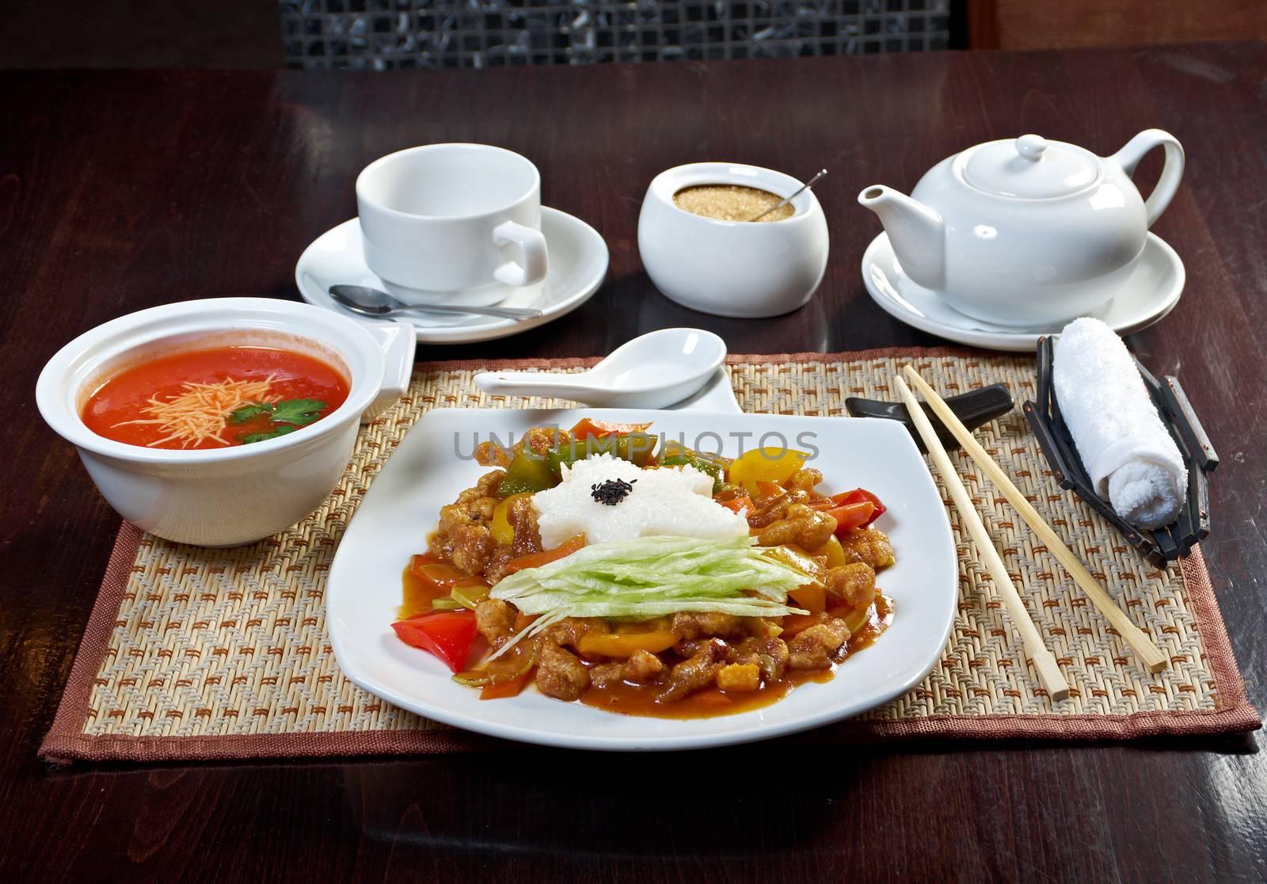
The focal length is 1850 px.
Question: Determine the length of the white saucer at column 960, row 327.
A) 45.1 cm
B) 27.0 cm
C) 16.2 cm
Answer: C

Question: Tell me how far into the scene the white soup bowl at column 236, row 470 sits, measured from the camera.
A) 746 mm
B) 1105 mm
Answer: A

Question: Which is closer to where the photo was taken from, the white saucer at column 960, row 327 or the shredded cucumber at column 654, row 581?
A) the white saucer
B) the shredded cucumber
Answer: B

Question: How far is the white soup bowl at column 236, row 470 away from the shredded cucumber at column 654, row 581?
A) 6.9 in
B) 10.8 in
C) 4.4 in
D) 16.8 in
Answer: A

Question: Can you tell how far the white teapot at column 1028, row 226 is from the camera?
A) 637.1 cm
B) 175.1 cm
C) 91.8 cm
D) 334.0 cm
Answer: C

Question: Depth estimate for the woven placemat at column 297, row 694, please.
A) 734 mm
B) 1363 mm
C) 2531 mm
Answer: A

